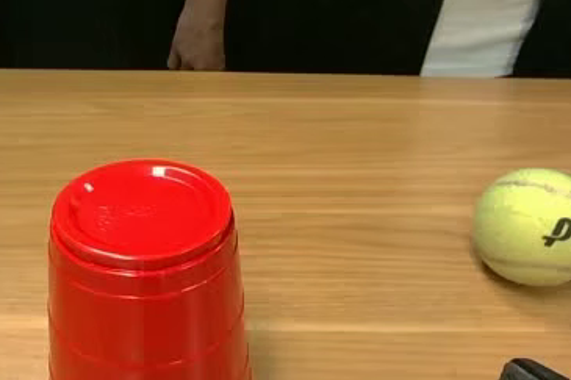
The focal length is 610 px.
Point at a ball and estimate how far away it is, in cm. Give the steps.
Location: (540, 222)
Edge pixels: (539, 169), (539, 285)
Size in pixels = 285 - 169 = 116 px
Actual size ≈ 6.3 cm
Distance from the camera = focal length × actual size / size in pixels = 610 × 6.3 / 116 = 33.1 cm
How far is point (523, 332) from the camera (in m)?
0.315
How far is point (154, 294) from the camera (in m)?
0.185
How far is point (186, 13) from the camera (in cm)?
64.0
